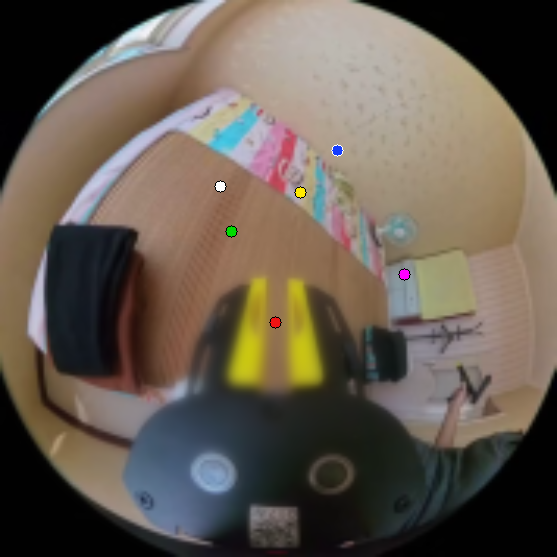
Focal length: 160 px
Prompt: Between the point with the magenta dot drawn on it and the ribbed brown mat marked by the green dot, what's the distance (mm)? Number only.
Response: 2612

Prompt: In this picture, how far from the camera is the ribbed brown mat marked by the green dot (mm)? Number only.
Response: 528

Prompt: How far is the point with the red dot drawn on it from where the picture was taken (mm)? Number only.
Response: 599

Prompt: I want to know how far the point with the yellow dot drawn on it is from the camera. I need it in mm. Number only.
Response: 823

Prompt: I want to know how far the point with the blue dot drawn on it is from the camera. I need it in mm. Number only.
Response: 1019

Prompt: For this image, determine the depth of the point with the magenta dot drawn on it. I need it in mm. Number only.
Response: 2113

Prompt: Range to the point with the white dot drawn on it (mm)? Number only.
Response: 514

